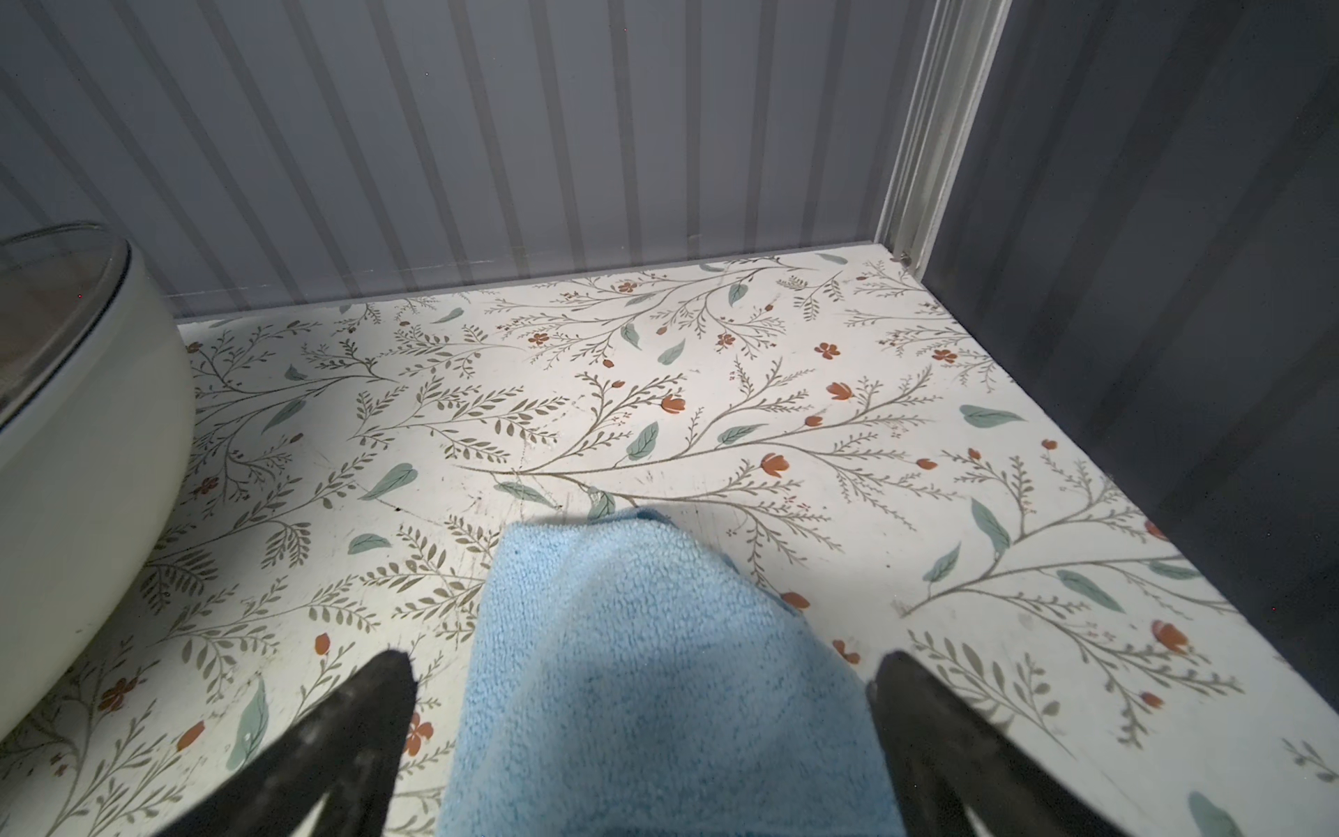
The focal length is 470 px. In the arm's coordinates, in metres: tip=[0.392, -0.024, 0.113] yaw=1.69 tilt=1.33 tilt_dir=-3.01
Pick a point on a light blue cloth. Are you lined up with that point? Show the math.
Light blue cloth: pixel (667, 710)
Where the gripper would land if lowered vertically: (660, 753)
Gap right in the picture ≈ 0.002 m
Gap up in the picture ≈ 0.009 m
Picture right, in the arm's axes = (cos(yaw), sin(yaw)) = (cos(1.69), sin(1.69)) = (-0.119, 0.993)
Picture up, in the arm's axes = (-sin(yaw), cos(yaw)) = (-0.993, -0.119)
Move = gap right × picture right + gap up × picture up = 0.002 × (-0.119, 0.993) + 0.009 × (-0.993, -0.119) = (-0.009, 0.001) m
Target = tip + move = (0.392, -0.024) + (-0.009, 0.001) = (0.383, -0.023) m
Length of the move = √((-0.009)² + 0.001²) = 0.009 m
Lined up (within 0.02 m)? 0.009 < 0.02, so yes
